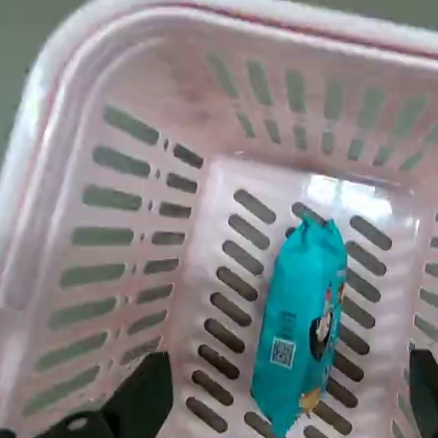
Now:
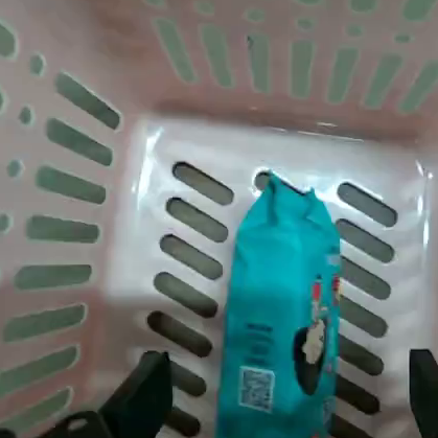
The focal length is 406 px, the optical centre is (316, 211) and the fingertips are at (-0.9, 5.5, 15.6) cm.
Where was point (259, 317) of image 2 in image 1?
[288, 308]
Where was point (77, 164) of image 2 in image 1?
[179, 196]
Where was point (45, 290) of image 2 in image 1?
[155, 274]
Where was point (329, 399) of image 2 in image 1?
[329, 366]
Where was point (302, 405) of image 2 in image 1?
[311, 367]
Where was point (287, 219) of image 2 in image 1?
[314, 247]
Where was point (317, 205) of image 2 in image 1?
[334, 232]
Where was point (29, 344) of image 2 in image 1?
[144, 307]
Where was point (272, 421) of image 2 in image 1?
[291, 375]
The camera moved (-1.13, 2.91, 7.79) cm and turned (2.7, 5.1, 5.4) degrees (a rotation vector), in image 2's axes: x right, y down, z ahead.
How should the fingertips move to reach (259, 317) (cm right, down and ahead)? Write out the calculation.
In image 1: (288, 308)
Lens distortion: small
Corrected for the turn = (288, 308) rotated by (-2.7, -5.1, -5.4) degrees = (261, 333)
Disparity in y = 333 - 317 = 16 px
Pixels from centre = 333 - 211 = 122 px
Depth = (focal length * move down - pixels from centre * move ahead) / disparity = (406 * 2.91 - 122 * 7.79) / 16 = (1181.46 - 950.38) / 16 = 231.08 / 16 = 14.4 cm
Right of the camera = (x - centre x) * depth / focal length = (259 - 316) * 14.4 / 406 = -2.0 cm
Down from the camera = (y - centre y) * depth / focal length = (317 - 211) * 14.4 / 406 = 3.8 cm
Offset = (right, down, depth) - fingertips = (-2.0, 3.8, 14.4) - (-0.9, 5.5, 15.6) = (-1.1, -1.7, -1.2) cm
Between the fingers? no
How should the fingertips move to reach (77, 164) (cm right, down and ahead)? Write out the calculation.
In image 1: (179, 196)
Lens distortion: small
Corrected for the turn = (179, 196) rotated by (-2.7, -5.1, -5.4) degrees = (137, 230)
Disparity in y = 230 - 164 = 66 px
Pixels from centre = 230 - 211 = 19 px
Depth = (focal length * move down - pixels from centre * move ahead) / disparity = (406 * 2.91 - 19 * 7.79) / 66 = (1181.46 - 148.01) / 66 = 1033.45 / 66 = 15.7 cm
Right of the camera = (x - centre x) * depth / focal length = (77 - 316) * 15.7 / 406 = -9.2 cm
Down from the camera = (y - centre y) * depth / focal length = (164 - 211) * 15.7 / 406 = -1.8 cm
Offset = (right, down, depth) - fingertips = (-9.2, -1.8, 15.7) - (-0.9, 5.5, 15.6) = (-8.3, -7.3, 0.1) cm
Between the fingers? no
